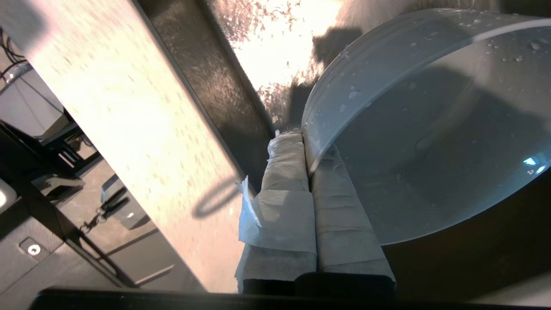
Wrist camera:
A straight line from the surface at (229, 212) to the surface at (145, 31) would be 16.4 centimeters long.
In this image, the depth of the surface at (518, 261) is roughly 31.8 centimeters.
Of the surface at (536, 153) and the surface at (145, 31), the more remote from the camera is the surface at (145, 31).
